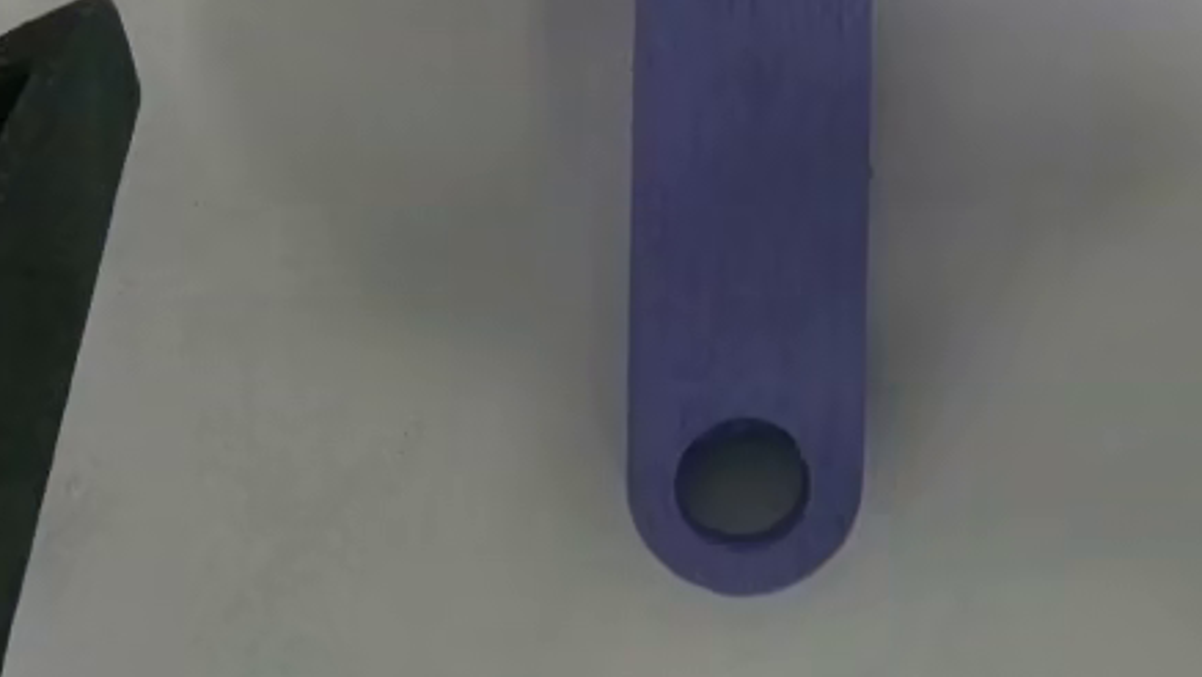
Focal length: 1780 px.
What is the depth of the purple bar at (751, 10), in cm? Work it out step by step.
Physical span ≈ 1.8 cm
Opposite edges: (637, 8), (874, 13)
Apparent span = √((874 − 637)² + (13 − 8)²) = 237 px
Depth = focal length × physical span ÷ apparent span = 1780 × 1.8 ÷ 237 = 13.5 cm
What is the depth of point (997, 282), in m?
0.140
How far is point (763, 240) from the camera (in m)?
0.132
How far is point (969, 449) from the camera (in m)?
0.139
